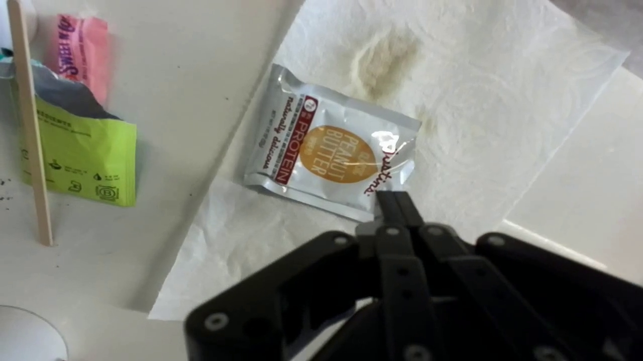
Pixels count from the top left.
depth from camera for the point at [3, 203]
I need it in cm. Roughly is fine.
Looks like 21 centimetres.

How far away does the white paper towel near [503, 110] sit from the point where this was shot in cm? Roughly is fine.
Around 23 centimetres.

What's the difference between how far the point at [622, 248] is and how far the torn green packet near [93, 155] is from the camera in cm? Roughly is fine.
8 centimetres, approximately.

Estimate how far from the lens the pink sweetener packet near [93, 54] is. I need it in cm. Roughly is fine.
It's about 19 centimetres away.

